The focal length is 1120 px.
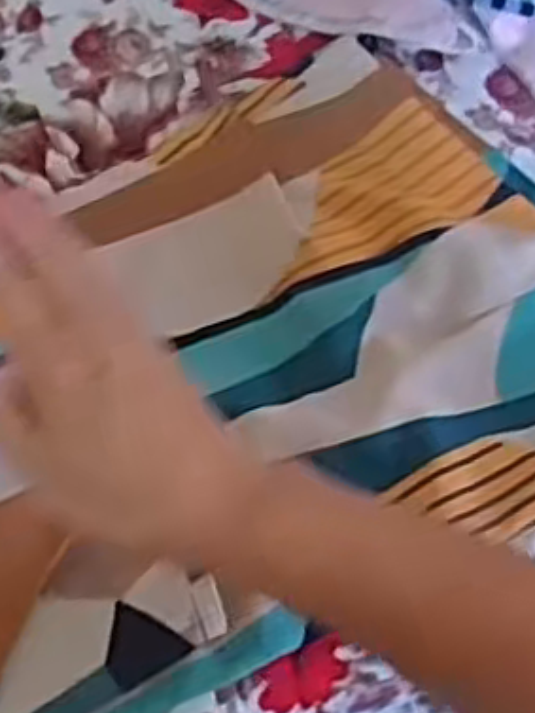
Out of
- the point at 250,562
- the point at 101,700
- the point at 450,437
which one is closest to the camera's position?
the point at 250,562

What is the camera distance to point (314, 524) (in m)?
0.359

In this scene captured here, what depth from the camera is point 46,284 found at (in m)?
0.397

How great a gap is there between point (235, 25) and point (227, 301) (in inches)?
7.12

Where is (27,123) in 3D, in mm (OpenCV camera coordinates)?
(-127, -123, 579)

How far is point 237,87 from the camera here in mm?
596

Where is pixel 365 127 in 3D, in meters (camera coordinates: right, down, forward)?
(0.049, -0.115, 0.558)

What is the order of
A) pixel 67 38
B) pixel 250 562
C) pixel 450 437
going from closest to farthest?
pixel 250 562 → pixel 450 437 → pixel 67 38

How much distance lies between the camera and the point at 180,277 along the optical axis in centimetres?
51.9

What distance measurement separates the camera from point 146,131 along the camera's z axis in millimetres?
577

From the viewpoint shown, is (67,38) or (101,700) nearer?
(101,700)

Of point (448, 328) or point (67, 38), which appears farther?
point (67, 38)

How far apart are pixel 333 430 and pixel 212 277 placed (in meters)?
0.091

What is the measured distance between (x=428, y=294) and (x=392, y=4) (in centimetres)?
16.7

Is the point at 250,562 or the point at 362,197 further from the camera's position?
the point at 362,197

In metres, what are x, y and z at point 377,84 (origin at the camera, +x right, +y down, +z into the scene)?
(0.056, -0.140, 0.569)

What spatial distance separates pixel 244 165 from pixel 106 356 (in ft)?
0.638

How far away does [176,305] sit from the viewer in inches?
20.37

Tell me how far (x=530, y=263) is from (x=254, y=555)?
0.756 feet

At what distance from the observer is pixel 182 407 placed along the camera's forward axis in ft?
1.267

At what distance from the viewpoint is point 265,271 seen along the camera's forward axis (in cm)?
52.1

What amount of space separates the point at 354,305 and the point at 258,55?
17.1 centimetres

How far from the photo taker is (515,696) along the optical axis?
1.156 ft
